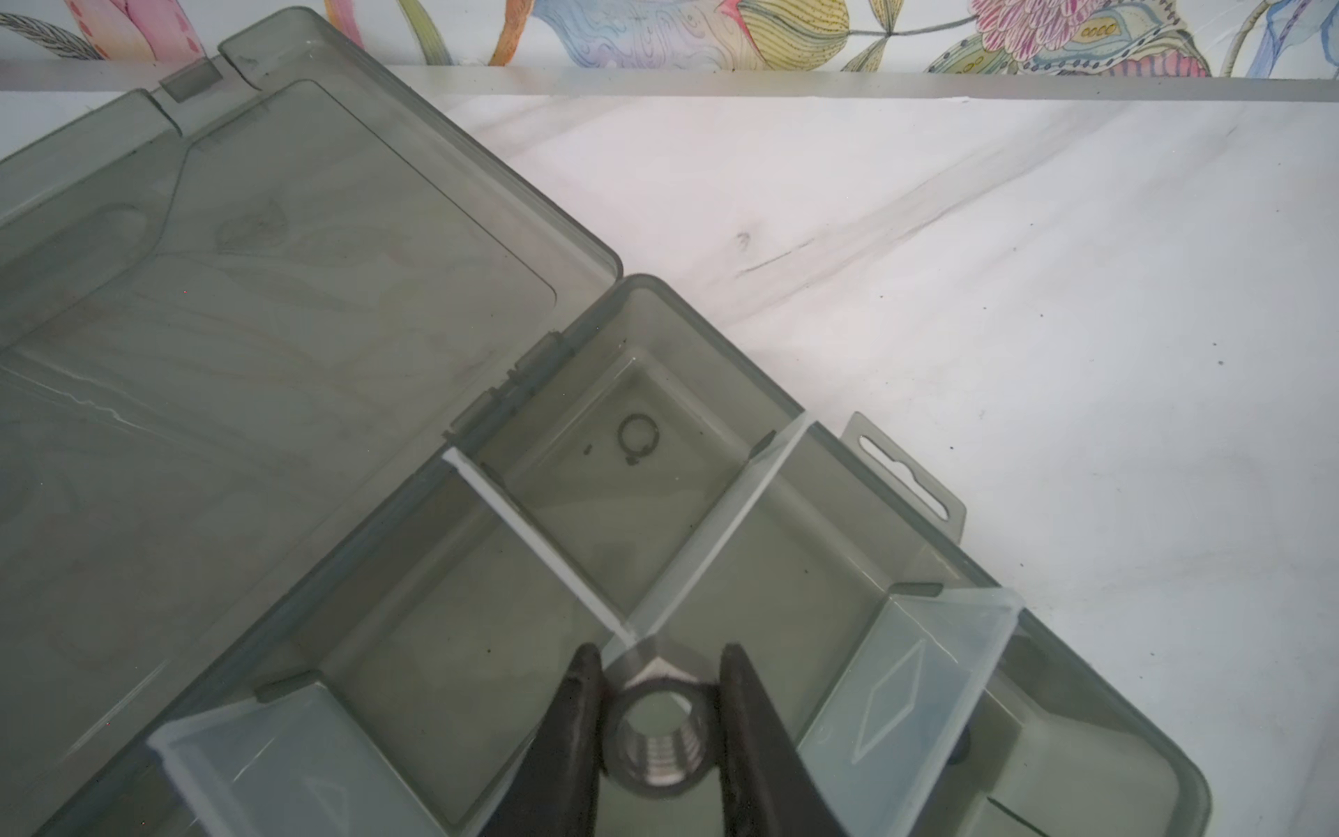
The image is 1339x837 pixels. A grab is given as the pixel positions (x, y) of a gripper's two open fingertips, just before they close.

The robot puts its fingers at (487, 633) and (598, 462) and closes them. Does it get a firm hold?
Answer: Yes

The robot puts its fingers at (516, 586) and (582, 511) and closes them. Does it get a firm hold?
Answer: Yes

